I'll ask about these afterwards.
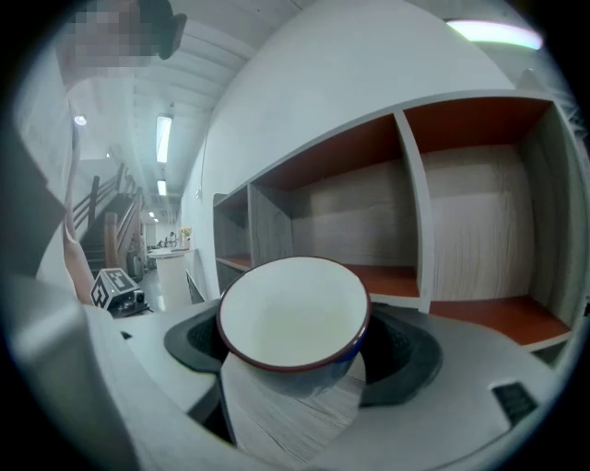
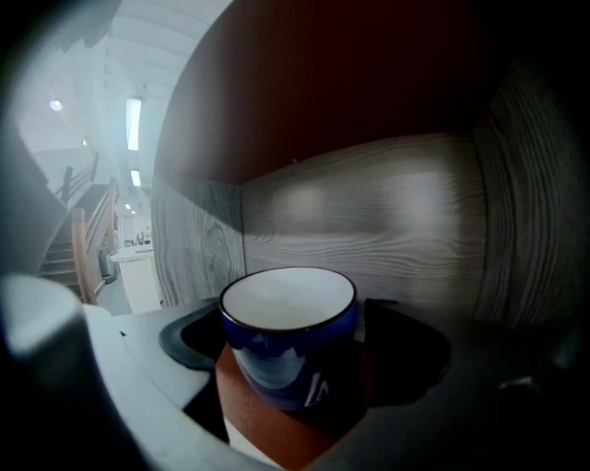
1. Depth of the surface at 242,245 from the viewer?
around 22.5 cm
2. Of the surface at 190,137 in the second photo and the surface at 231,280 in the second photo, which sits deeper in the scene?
the surface at 231,280 in the second photo
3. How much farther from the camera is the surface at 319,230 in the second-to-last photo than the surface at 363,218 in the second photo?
22.0 cm
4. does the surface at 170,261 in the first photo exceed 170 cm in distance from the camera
no
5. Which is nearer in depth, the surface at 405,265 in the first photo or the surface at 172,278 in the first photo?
the surface at 405,265 in the first photo
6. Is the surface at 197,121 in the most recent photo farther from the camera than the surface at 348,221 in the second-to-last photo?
no
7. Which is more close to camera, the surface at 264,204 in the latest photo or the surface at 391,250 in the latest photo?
the surface at 391,250 in the latest photo
